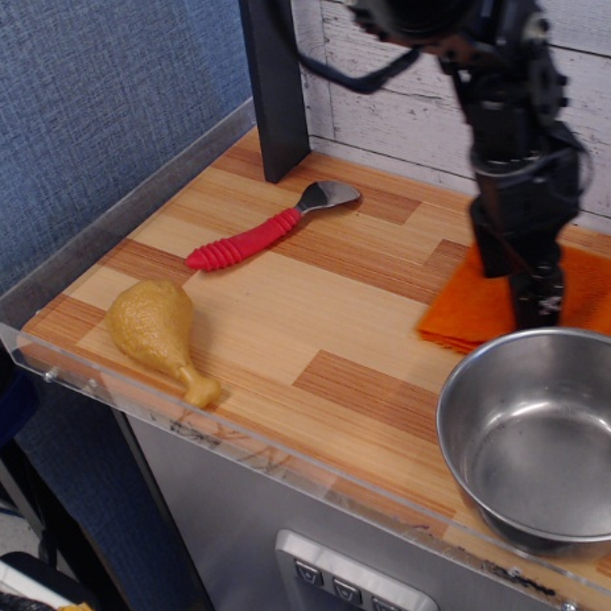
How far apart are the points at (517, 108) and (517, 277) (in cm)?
9.3
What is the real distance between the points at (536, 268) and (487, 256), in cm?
8.9
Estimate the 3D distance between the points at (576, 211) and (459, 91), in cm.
9.7
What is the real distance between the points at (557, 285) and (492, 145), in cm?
8.6
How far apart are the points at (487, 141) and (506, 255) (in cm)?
11.2
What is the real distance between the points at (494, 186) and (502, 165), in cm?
1.9
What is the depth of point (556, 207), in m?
0.440
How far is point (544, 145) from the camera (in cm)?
41.8
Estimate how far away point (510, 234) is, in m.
0.439
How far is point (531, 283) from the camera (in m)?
0.434
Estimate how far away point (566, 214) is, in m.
0.444
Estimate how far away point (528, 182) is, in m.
0.422
